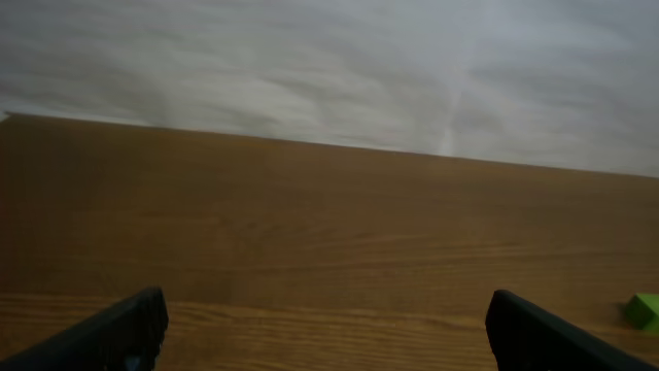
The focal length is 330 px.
Query: Is the green cube at pixel (642, 309) positioned to the left or right of the gripper in this frame?
Result: right
Query: Report the distance the green cube at pixel (642, 309) lies ahead of the fingertips along the gripper's heading. [inches]
Result: 7.1
Query: Do the fingers need to come up or go down in the wrist cam's view to aim at the green cube at pixel (642, 309)?
Result: down
